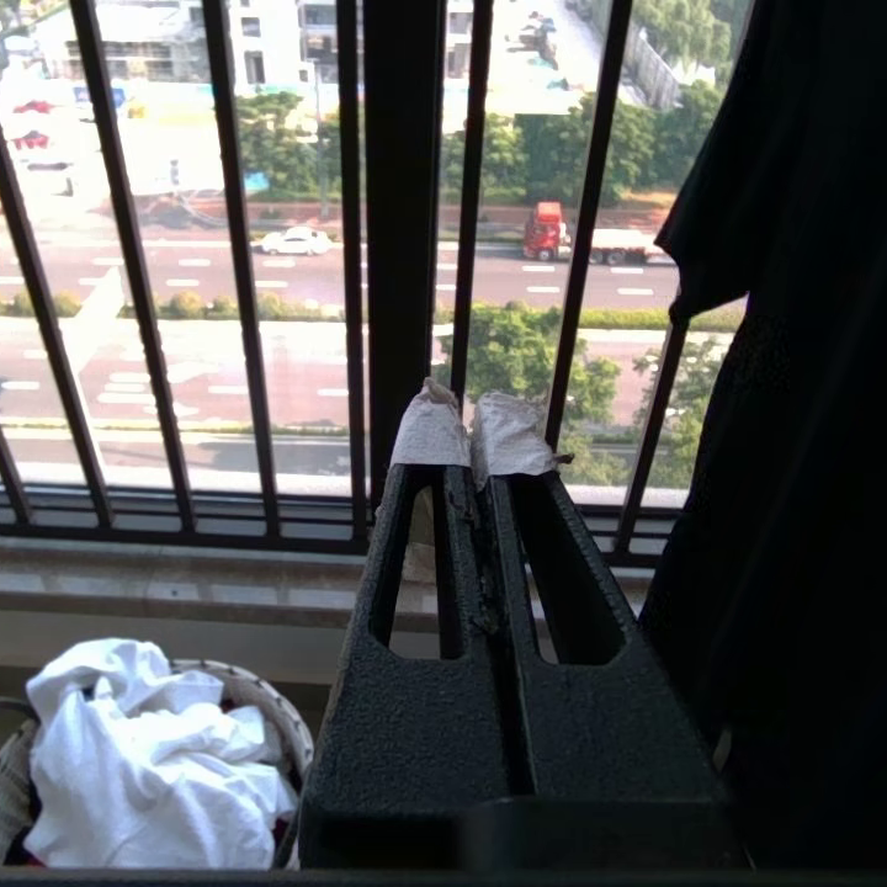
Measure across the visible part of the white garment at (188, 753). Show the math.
Real size: about 27.9 cm
Edge pixels: (33, 752), (282, 755)
Size in the image = sqrt((282 - 33)^2 + (755 - 752)^2) = 249 px
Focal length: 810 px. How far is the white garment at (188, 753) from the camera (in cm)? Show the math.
Distance from the camera = focal length * real size / size in the image = 810 * 27.9 / 249 = 90.8 cm
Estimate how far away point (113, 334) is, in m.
1.053
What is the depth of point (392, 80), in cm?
80.9
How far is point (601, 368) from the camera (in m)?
1.049
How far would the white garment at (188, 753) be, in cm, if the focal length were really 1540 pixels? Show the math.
Distance from the camera = focal length * real size / size in the image = 1540 * 27.9 / 249 = 172.6 cm
